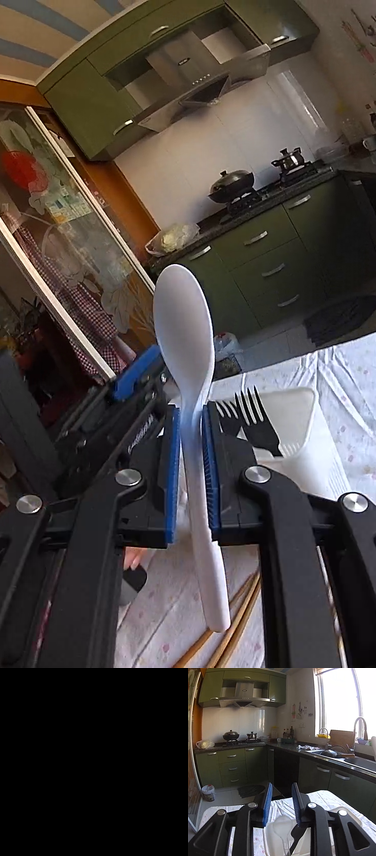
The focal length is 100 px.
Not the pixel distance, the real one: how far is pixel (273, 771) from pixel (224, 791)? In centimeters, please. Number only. 96
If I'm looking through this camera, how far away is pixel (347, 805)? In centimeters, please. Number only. 34
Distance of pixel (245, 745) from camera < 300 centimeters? yep
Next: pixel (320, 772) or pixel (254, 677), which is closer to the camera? pixel (320, 772)
